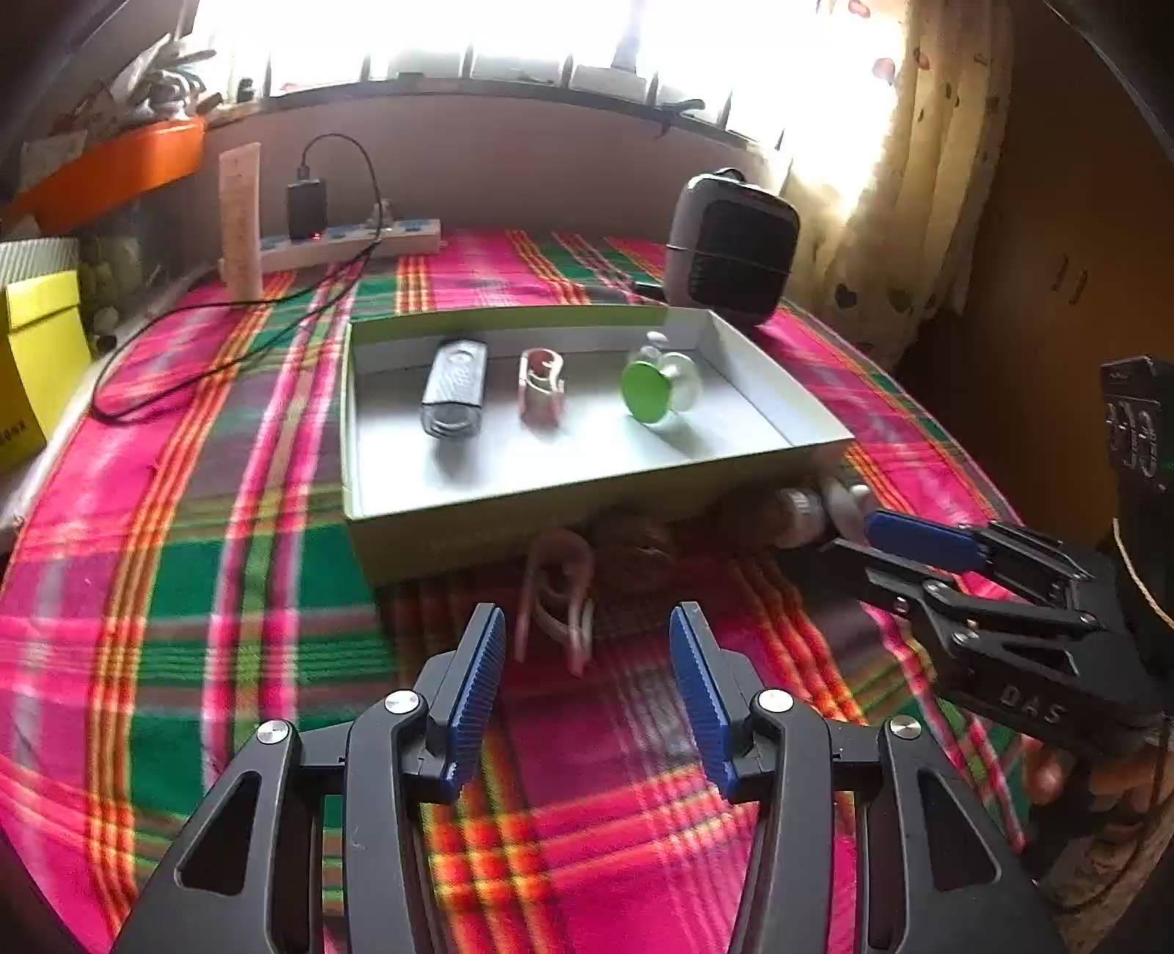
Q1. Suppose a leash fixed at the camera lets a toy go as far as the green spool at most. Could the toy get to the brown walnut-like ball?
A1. Yes

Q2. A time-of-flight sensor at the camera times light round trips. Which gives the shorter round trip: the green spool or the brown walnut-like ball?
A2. The brown walnut-like ball

